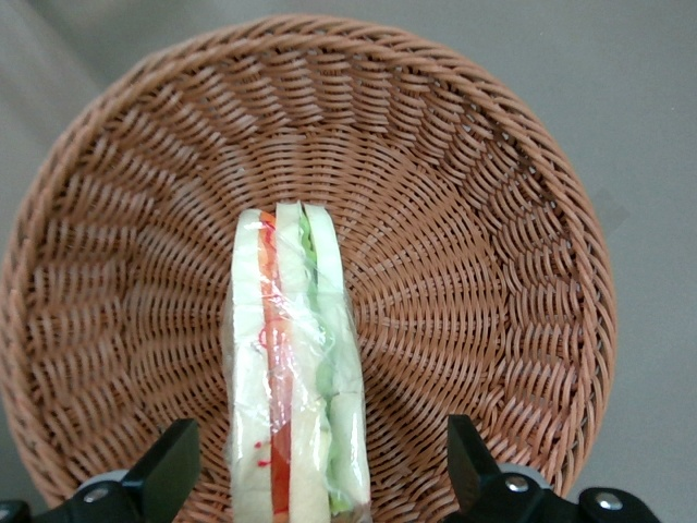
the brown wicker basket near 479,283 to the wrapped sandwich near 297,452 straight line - 15 centimeters
